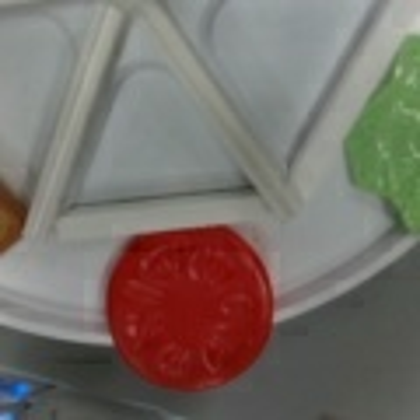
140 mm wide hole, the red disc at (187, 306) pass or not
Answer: Yes
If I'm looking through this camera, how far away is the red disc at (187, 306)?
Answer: About 20.4 cm
